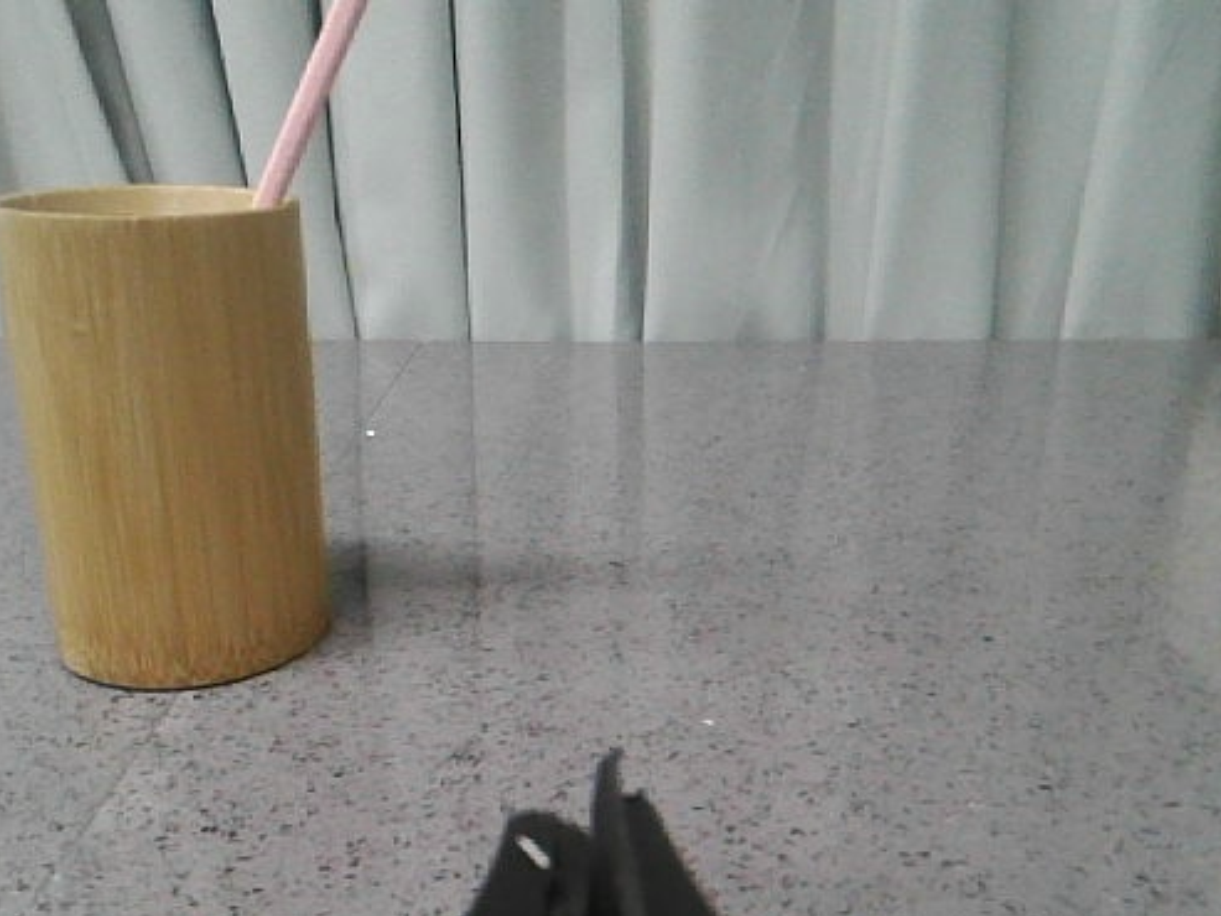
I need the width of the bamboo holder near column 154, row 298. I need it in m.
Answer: About 0.075 m
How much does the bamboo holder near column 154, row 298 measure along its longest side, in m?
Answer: About 0.150 m
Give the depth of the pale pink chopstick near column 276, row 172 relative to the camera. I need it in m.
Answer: About 0.324 m
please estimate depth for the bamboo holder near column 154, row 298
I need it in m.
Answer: About 0.305 m
